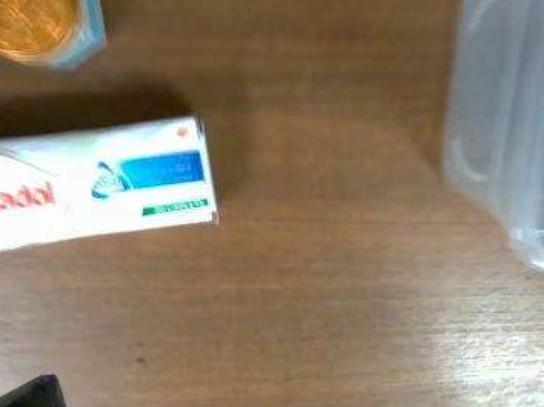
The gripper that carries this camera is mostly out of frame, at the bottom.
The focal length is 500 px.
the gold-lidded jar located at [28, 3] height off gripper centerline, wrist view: Up 6.5 cm
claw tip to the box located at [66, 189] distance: 17.2 cm
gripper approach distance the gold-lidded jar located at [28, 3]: 12.3 cm
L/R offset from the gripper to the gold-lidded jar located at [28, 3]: Left 10.2 cm
